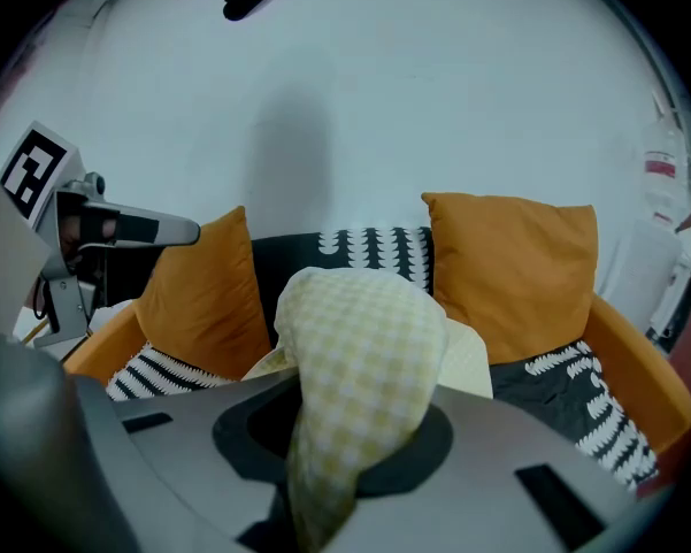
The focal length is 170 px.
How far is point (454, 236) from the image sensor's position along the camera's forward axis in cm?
25.3

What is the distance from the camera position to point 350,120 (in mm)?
310

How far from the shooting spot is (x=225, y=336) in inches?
11.38

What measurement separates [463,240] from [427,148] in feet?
0.806

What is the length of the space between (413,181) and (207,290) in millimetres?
490

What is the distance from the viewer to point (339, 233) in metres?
0.394

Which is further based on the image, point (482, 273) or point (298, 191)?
point (298, 191)

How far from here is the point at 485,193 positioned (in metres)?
0.345

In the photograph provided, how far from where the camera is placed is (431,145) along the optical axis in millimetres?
319

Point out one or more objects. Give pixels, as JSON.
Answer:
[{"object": "cloth", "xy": [362, 339]}]

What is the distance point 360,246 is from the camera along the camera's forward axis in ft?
1.222

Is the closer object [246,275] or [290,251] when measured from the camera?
[246,275]

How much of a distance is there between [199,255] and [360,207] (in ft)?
1.167

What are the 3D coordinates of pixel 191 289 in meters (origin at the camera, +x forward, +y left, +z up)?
(0.266, 0.296, -0.024)

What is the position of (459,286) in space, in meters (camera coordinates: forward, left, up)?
(0.263, -0.191, -0.017)

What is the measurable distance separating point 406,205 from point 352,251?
0.566 ft

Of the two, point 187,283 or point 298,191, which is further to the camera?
point 298,191

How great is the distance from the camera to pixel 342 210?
0.403 meters
